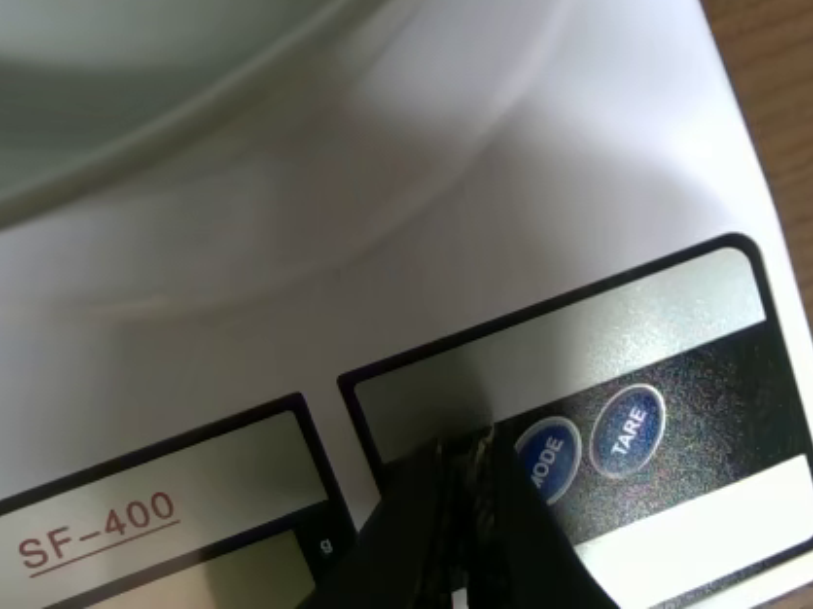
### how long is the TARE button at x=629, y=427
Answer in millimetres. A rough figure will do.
about 16 millimeters

